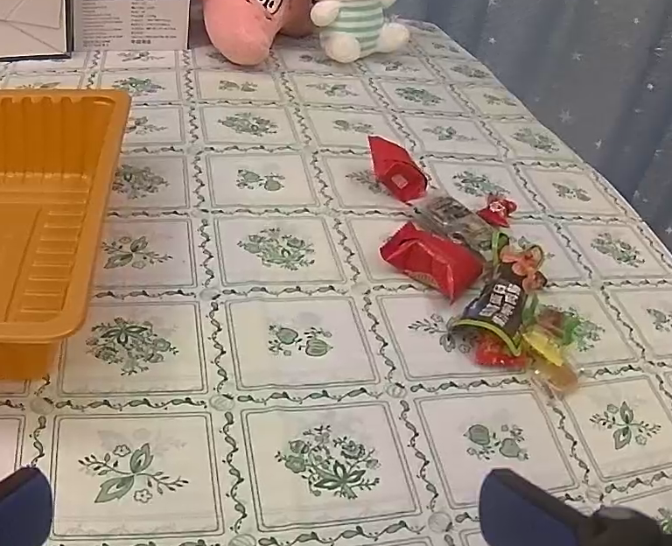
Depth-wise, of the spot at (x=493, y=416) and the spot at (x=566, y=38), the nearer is the spot at (x=493, y=416).
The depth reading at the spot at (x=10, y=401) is 33 cm.
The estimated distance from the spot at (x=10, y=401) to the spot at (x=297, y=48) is 59 cm.
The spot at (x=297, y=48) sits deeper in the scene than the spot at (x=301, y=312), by 35 cm.
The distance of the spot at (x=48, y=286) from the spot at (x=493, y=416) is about 29 cm.
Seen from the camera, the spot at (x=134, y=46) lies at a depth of 71 cm.
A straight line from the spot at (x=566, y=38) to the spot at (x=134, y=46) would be 71 cm long.
